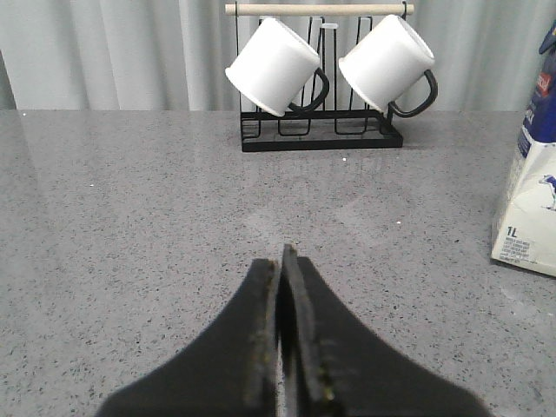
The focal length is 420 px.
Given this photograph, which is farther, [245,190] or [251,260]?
[245,190]

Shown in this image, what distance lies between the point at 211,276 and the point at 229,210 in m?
0.11

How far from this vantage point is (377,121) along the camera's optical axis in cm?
68.5

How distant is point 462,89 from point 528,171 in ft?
1.55

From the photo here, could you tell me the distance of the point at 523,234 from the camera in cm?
34.5

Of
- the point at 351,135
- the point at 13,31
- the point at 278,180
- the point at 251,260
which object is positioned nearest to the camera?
the point at 251,260

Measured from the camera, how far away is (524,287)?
34.4cm

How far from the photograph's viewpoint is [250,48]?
0.51 metres

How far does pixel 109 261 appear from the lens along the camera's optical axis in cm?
37.5

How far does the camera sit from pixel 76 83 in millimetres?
732

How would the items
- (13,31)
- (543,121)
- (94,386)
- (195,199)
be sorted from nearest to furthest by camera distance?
(94,386)
(543,121)
(195,199)
(13,31)

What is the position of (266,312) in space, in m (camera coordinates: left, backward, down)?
(0.003, -0.088, 0.025)

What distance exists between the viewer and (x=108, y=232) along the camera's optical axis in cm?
41.4

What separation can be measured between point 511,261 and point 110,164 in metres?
0.46

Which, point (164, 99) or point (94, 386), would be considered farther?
point (164, 99)

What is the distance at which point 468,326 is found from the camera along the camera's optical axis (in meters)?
0.31

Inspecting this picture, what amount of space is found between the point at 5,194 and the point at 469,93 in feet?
2.35

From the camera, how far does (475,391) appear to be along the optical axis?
26.2 cm

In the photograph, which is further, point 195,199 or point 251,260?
point 195,199

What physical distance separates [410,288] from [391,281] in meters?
0.02

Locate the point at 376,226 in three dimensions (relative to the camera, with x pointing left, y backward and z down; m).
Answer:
(-0.097, -0.423, 0.037)

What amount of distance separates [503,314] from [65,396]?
303 millimetres

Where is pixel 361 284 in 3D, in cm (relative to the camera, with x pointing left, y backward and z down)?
(-6.8, -34.7, 7.7)
